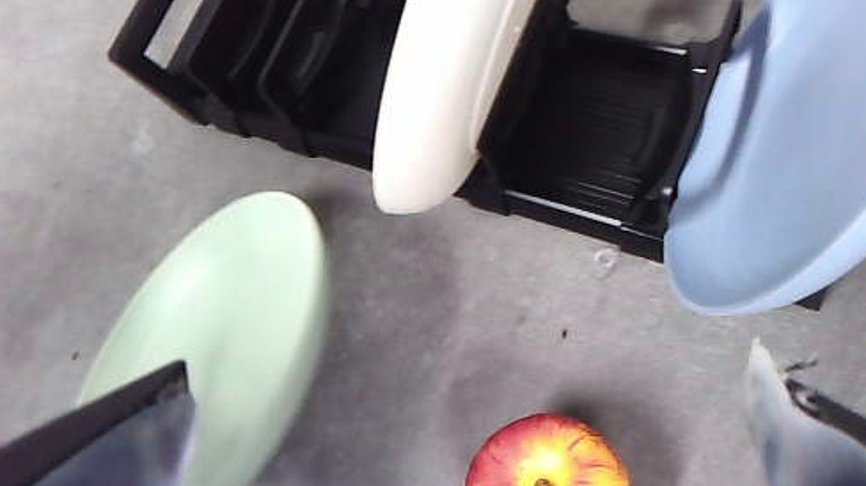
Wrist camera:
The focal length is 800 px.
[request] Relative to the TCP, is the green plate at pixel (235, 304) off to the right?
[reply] No.
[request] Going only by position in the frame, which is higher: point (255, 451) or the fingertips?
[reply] The fingertips.
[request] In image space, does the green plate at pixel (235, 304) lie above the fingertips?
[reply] Yes.
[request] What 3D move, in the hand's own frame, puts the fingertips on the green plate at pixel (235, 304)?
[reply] Left 5.2 in, down 4.9 in, forward 11.0 in.
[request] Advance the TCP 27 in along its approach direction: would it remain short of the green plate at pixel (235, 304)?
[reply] No.
